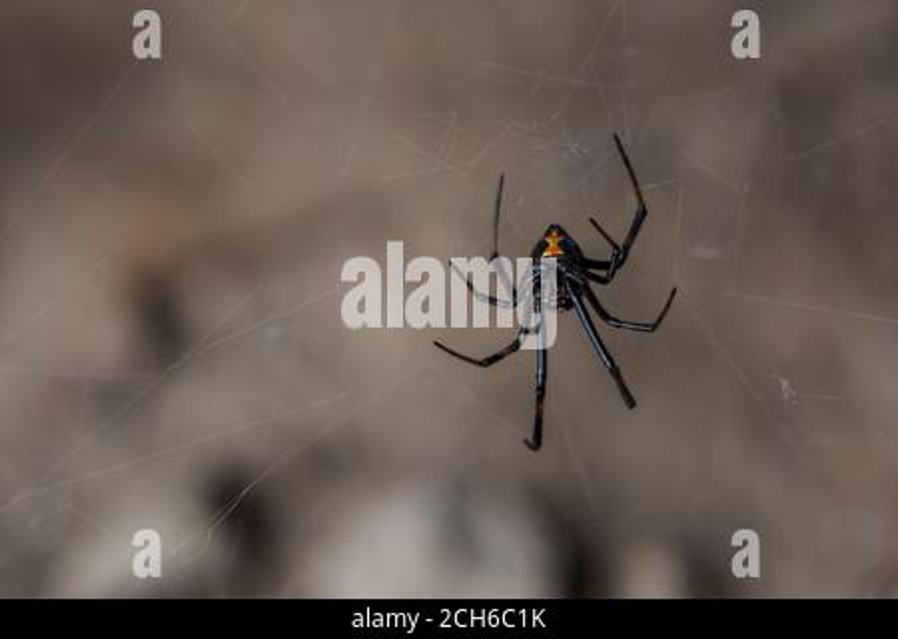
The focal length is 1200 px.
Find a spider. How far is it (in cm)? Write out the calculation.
Pixel: (569, 294)
Opposite edges: (525, 442), (621, 146)
Size in the image = sqrt((621 - 525)^2 + (442 - 146)^2) = 311 px
Actual size ≈ 3.6 cm
Depth = focal length * actual size / size in the image = 1200 * 3.6 / 311 = 13.9 cm
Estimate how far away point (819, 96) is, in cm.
14.7
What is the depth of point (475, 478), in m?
0.153
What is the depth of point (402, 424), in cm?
15.2
